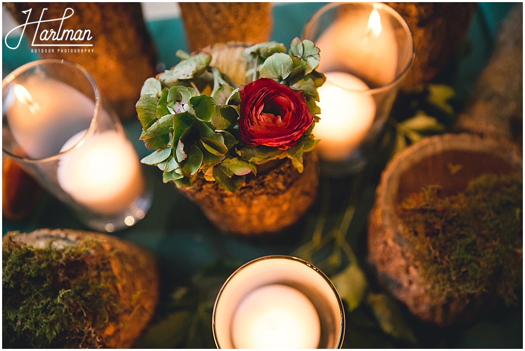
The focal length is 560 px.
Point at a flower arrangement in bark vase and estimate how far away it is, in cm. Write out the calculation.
Pixel: (238, 134)
Endpoints: (196, 53), (285, 226)
Size in pixels = sqrt((285 - 196)**2 + (226 - 53)**2) = 195 px
Physical size ~ 13.4 cm
Distance from the camera = focal length * physical size / size in pixels = 560 * 13.4 / 195 = 38.5 cm
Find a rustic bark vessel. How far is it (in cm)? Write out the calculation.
Pixel: (260, 198)
Endpoints: (202, 211), (318, 183)
Size in pixels = sqrt((318 - 202)**2 + (211 - 183)**2) = 119 px
Physical size ~ 9.5 cm
Distance from the camera = focal length * physical size / size in pixels = 560 * 9.5 / 119 = 44.7 cm
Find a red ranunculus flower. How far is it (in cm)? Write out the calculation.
Pixel: (272, 114)
Endpoints: (240, 98), (305, 130)
Size in pixels = sqrt((305 - 240)**2 + (130 - 98)**2) = 72 px
Physical size ~ 4.8 cm
Distance from the camera = focal length * physical size / size in pixels = 560 * 4.8 / 72 = 37.3 cm
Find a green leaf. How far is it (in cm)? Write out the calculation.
Pixel: (186, 70)
Endpoints: (160, 82), (211, 56)
Size in pixels = sqrt((211 - 160)**2 + (82 - 56)**2) = 57 px
Physical size ~ 4.1 cm
Distance from the camera = focal length * physical size / size in pixels = 560 * 4.1 / 57 = 40.3 cm
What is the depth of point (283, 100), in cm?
36.9
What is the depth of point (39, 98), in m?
0.51
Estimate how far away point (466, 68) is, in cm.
61.7
